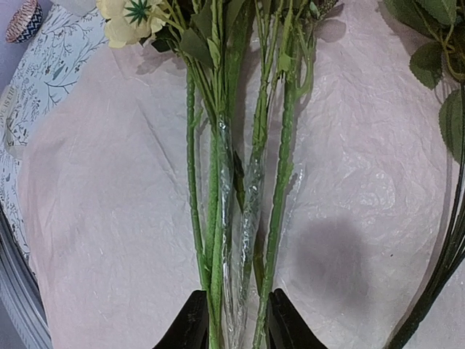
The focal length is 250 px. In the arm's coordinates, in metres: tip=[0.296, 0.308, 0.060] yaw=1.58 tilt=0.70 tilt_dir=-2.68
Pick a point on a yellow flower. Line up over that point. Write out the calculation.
Yellow flower: pixel (131, 23)
Going straight down, the gripper lands at: (262, 276)
Offset right in the image ~ -0.074 m
Offset up in the image ~ 0.169 m
Image right, in the arm's axes = (cos(yaw), sin(yaw)) = (cos(1.58), sin(1.58)) = (-0.009, 1.000)
Image up, in the arm's axes = (-sin(yaw), cos(yaw)) = (-1.000, -0.009)
Move = offset right * image right + offset up * image up = -0.074 * (-0.009, 1.000) + 0.169 * (-1.000, -0.009) = (-0.168, -0.076) m
Target = tip + move = (0.296, 0.308) + (-0.168, -0.076) = (0.128, 0.232) m
Length of the move = sqrt((-0.168)**2 + (-0.076)**2) = 0.184 m
Lined up before moving (within 0.02 m)? 0.184 >= 0.02, so no
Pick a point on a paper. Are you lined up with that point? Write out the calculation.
Paper: pixel (104, 177)
Going straight down, the gripper lands at: (262, 276)
Offset right in the image ~ -0.133 m
Offset up in the image ~ 0.068 m
Image right, in the arm's axes = (cos(yaw), sin(yaw)) = (cos(1.58), sin(1.58)) = (-0.009, 1.000)
Image up, in the arm's axes = (-sin(yaw), cos(yaw)) = (-1.000, -0.009)
Move = offset right * image right + offset up * image up = -0.133 * (-0.009, 1.000) + 0.068 * (-1.000, -0.009) = (-0.067, -0.134) m
Target = tip + move = (0.296, 0.308) + (-0.067, -0.134) = (0.229, 0.174) m
Length of the move = sqrt((-0.067)**2 + (-0.134)**2) = 0.150 m
Lined up (within 0.02 m)? 0.150 >= 0.02, so no
